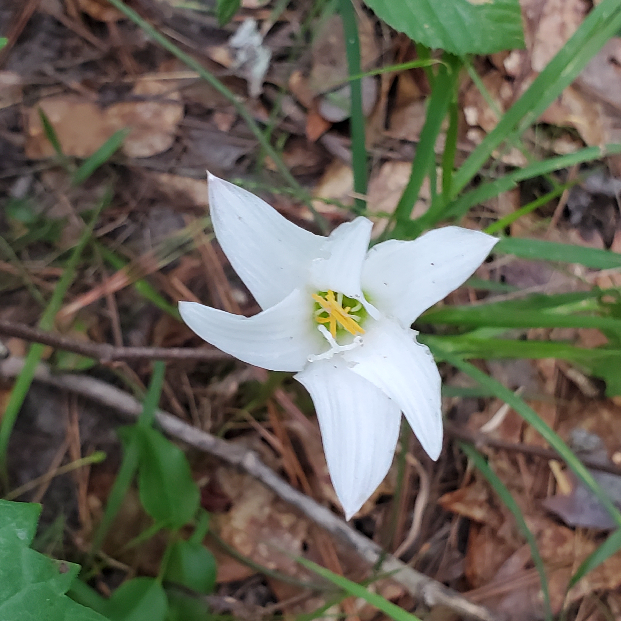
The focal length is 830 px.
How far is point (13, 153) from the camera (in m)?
0.314
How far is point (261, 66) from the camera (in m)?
0.329
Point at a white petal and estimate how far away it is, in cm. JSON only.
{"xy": [352, 430], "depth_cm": 20.5}
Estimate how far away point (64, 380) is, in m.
0.284
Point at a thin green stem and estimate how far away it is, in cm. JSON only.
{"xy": [130, 459], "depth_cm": 27.0}
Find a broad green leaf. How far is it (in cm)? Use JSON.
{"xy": [164, 479], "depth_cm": 26.0}
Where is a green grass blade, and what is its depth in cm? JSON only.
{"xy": [427, 142], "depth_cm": 23.1}
